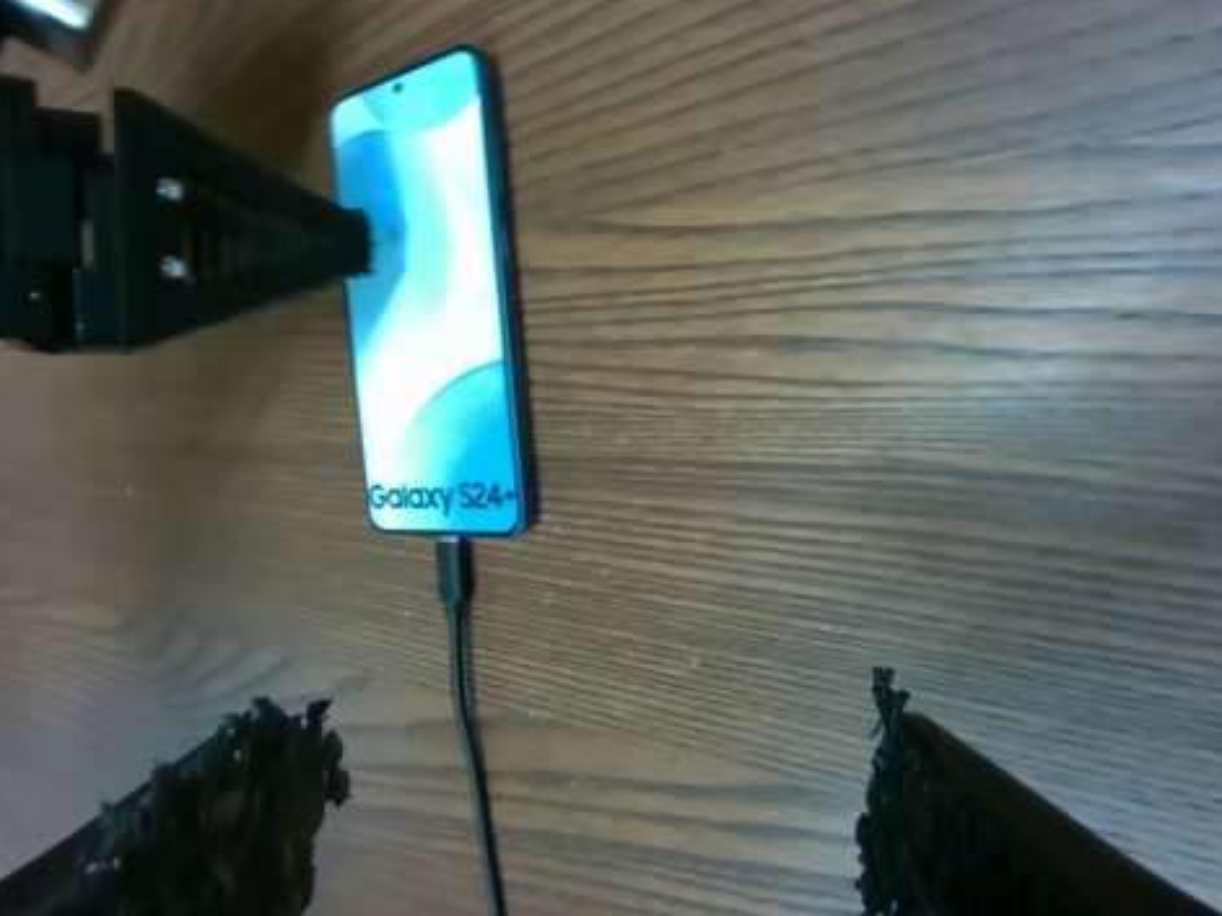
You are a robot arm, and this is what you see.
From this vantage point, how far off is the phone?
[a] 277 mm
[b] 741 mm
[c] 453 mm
a
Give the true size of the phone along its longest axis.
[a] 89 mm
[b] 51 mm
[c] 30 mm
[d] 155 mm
d
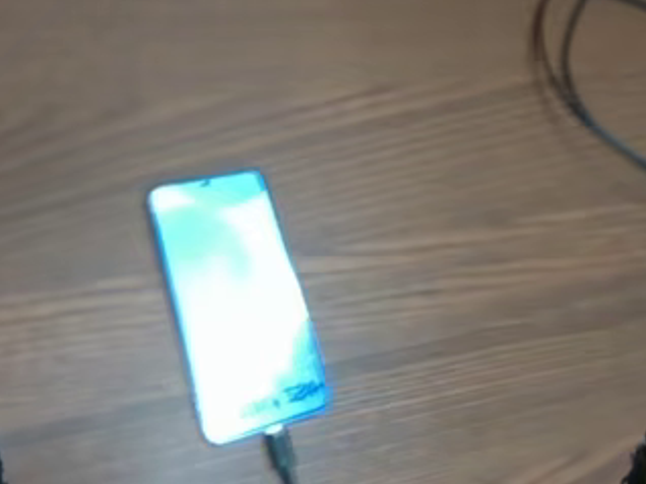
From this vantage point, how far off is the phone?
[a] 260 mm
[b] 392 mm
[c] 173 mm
b
